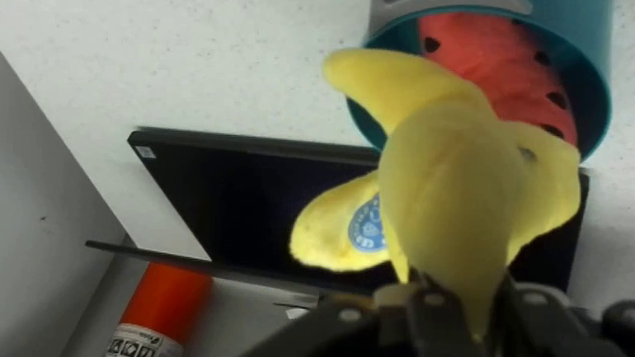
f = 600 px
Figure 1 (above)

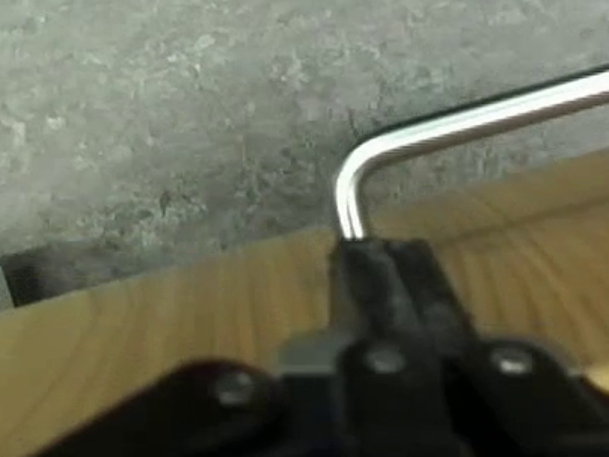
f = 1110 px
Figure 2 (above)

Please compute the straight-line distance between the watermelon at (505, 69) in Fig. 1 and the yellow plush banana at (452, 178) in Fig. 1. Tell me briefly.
About 0.132 metres apart.
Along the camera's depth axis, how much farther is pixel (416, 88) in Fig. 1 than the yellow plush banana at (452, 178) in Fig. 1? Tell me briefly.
It's 0.047 metres farther away.
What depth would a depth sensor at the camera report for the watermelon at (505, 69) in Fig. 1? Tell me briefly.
It's 0.260 metres away.
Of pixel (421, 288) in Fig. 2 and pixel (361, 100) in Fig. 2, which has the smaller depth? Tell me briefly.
Pixel (421, 288) in Fig. 2 sits closer.
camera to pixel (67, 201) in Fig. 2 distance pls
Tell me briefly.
About 0.994 metres from the camera.
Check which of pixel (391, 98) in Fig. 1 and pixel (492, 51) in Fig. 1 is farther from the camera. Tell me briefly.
Pixel (492, 51) in Fig. 1 is farther.
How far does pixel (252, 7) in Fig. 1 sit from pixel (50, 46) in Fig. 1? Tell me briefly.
Straight line: 0.187 metres.
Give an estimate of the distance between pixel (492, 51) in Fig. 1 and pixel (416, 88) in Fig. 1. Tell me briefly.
Looks like 0.086 metres.
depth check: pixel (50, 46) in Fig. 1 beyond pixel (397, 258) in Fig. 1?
yes
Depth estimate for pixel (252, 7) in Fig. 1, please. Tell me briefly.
Maybe 0.367 metres.
